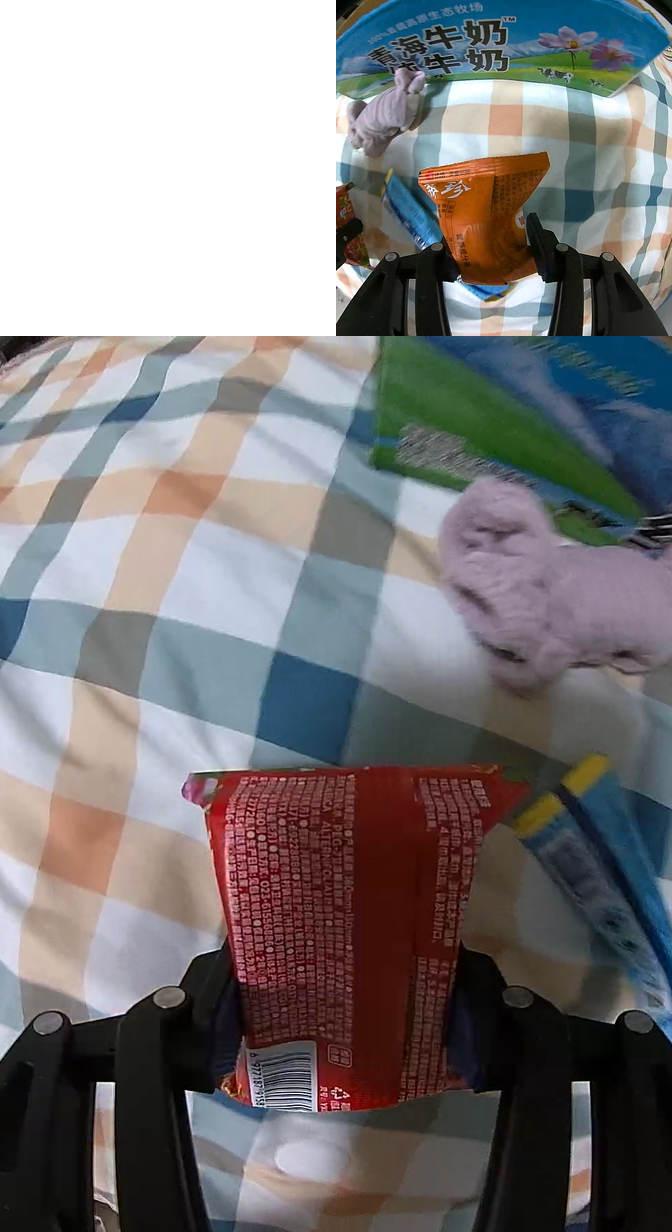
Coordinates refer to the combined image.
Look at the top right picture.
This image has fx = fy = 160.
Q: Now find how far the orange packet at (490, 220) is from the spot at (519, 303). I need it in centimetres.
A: approx 20.7 centimetres
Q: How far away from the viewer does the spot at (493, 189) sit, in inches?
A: Roughly 3.0 inches from the viewpoint.
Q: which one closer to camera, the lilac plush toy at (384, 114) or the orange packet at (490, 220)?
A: The closer one is the orange packet.
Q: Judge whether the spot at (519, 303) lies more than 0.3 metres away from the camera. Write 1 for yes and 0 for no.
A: 0
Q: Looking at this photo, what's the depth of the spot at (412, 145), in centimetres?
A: Looks like 22.3 centimetres.
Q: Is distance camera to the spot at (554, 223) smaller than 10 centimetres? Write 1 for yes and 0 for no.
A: 0
